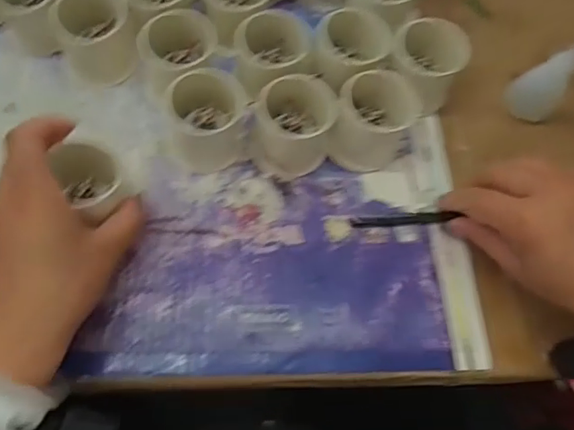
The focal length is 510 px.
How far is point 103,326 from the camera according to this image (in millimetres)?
318

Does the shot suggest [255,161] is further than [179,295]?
Yes

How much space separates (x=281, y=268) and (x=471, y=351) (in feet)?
0.437

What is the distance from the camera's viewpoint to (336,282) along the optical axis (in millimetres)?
353

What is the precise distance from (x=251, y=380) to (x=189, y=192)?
136 millimetres

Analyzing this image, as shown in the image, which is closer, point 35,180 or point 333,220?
point 35,180

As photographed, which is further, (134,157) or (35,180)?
(134,157)

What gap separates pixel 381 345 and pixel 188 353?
124mm

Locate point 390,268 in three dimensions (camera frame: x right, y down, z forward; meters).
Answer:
(0.071, 0.037, 0.362)

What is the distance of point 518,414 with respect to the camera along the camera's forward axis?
0.481 meters

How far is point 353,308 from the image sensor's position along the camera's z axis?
1.136 feet

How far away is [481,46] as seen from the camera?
446 mm

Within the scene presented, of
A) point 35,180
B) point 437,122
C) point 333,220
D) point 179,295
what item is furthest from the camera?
point 437,122

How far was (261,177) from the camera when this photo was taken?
37.5cm

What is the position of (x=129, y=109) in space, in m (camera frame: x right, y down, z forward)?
(-0.120, -0.080, 0.382)

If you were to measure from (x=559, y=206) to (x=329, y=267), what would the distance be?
14.1 cm

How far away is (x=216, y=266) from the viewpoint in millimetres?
346

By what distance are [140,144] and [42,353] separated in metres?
0.179

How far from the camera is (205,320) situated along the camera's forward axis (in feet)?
1.086

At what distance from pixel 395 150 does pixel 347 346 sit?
150 mm

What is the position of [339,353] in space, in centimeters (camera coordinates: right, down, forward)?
(3.3, 8.9, 33.5)

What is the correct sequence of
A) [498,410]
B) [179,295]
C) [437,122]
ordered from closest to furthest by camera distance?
[179,295], [437,122], [498,410]

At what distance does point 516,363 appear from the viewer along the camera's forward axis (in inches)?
13.57
